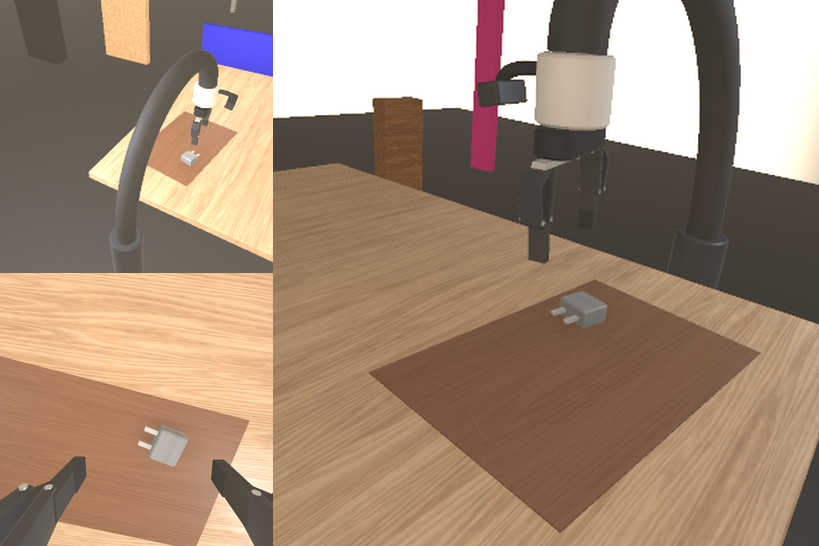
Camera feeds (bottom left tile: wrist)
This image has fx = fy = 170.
depth reading for the charger located at 165,444 ... 221 millimetres
camera depth of the point at 216,276 ... 200 millimetres
measured depth of the point at 260,344 ... 216 millimetres
real distance the charger located at 165,444 to the point at 221,342 ... 148 millimetres
the point at 69,315 range from camera ... 210 millimetres
estimated 3D distance, the point at 69,315 to the point at 260,344 ... 242 millimetres
dist the point at 216,276 to the point at 255,408 ... 173 millimetres
